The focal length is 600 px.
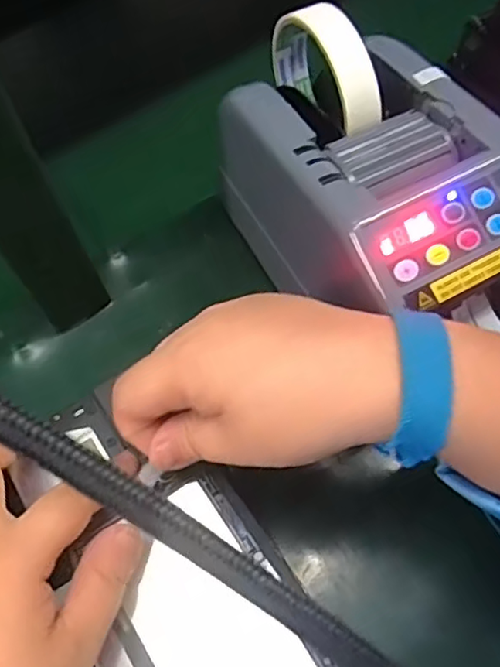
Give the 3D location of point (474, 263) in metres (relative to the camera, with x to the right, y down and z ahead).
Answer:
(0.100, -0.031, 0.261)

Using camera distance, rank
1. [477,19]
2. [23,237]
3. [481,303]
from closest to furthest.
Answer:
[481,303]
[23,237]
[477,19]

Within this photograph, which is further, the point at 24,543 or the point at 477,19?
the point at 477,19

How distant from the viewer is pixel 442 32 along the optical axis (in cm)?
46.1

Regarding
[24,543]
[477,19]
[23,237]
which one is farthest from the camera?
[477,19]

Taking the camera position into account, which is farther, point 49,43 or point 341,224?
point 49,43

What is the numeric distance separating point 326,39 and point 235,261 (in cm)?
16.3

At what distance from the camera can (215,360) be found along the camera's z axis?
0.702 feet

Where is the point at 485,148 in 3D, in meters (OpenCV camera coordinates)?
(0.112, -0.088, 0.277)

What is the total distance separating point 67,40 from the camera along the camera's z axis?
0.59m

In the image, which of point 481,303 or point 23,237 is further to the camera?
point 23,237

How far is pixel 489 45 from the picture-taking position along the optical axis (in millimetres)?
438

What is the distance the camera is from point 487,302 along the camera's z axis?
288 millimetres

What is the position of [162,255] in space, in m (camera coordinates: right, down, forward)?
(-0.062, -0.055, 0.426)

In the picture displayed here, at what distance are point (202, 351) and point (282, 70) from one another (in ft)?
0.71

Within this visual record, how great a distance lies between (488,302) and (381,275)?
67mm

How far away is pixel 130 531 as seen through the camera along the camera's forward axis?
0.25 metres

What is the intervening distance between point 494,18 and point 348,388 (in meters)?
0.36

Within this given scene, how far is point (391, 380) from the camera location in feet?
0.68

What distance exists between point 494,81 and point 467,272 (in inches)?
10.45

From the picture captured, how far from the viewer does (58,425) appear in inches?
11.22

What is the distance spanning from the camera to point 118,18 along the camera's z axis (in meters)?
0.59

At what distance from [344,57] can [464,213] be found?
10.0 cm
